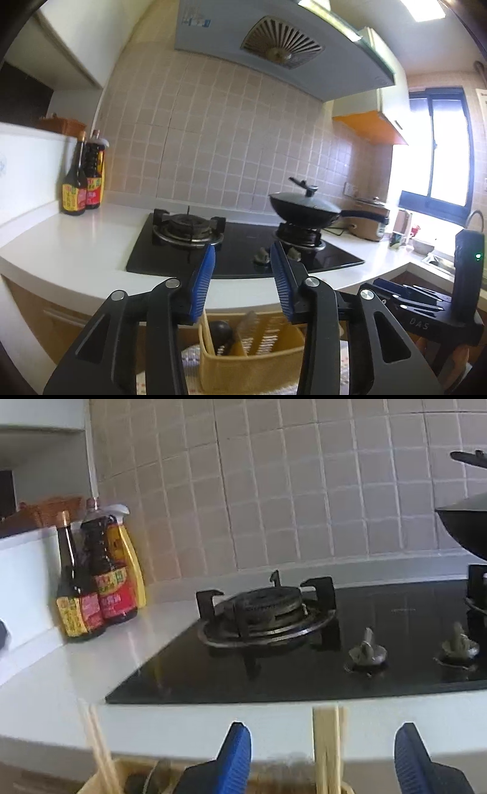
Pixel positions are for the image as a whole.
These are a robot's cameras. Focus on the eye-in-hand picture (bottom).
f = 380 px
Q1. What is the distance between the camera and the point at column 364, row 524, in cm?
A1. Looks like 78.5 cm.

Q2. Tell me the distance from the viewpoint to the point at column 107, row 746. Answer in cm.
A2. Maybe 34.9 cm.

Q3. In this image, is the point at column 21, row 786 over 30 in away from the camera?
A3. nope

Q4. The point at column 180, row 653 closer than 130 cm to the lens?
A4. yep

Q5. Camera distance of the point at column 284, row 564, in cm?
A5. I'd say 86.4 cm.

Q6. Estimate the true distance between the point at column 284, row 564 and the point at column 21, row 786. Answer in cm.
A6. Best guess: 69.2 cm.

